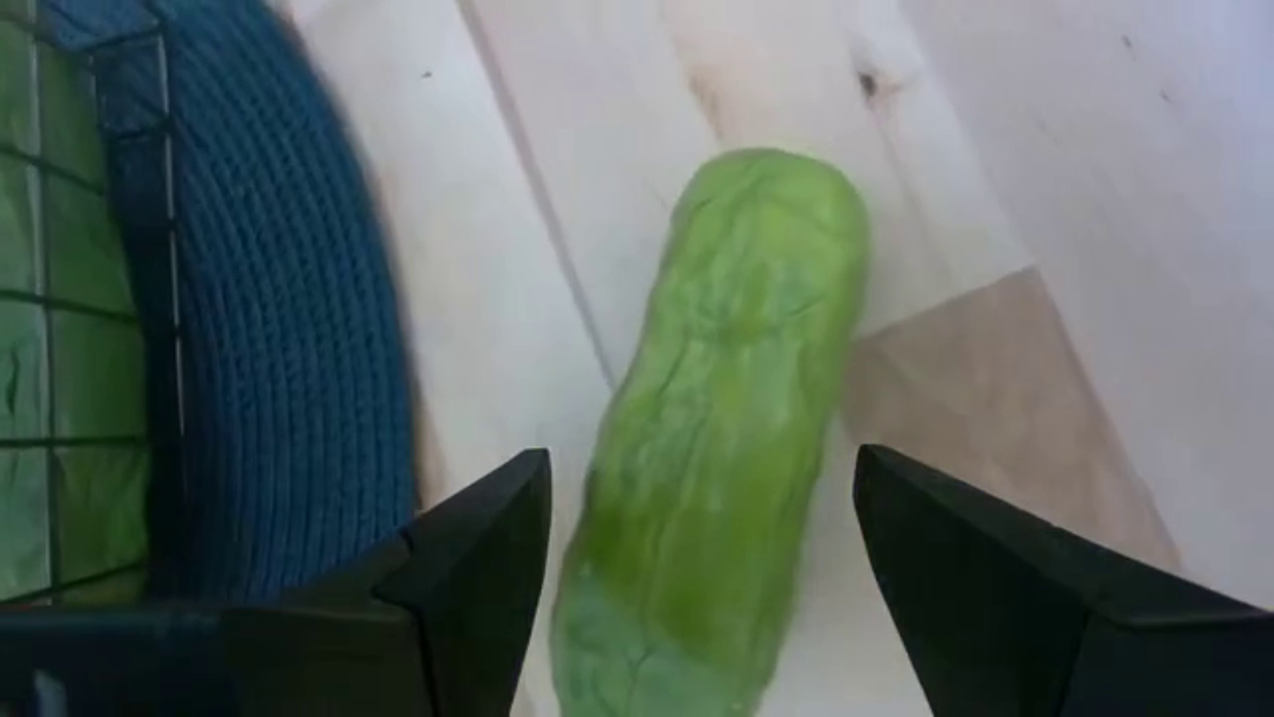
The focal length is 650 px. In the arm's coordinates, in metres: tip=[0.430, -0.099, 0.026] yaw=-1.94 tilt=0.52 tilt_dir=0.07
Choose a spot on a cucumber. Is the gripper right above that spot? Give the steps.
Cucumber: pixel (707, 459)
Going straight down, the gripper lands at: (702, 477)
Offset right in the image: about 0.002 m
Offset up in the image: about 0.004 m
Image right, in the arm's axes = (cos(yaw), sin(yaw)) = (cos(-1.94), sin(-1.94)) = (-0.361, -0.933)
Image up, in the arm's axes = (-sin(yaw), cos(yaw)) = (0.933, -0.361)
Move = offset right * image right + offset up * image up = 0.002 * (-0.361, -0.933) + 0.004 * (0.933, -0.361) = (0.003, -0.003) m
New position = tip + move = (0.430, -0.099) + (0.003, -0.003) = (0.433, -0.102) m
Distance to move = sqrt(0.003^2 + (-0.003)^2) = 0.004 m
Lined up (within 0.02 m)? 0.004 < 0.02, so yes
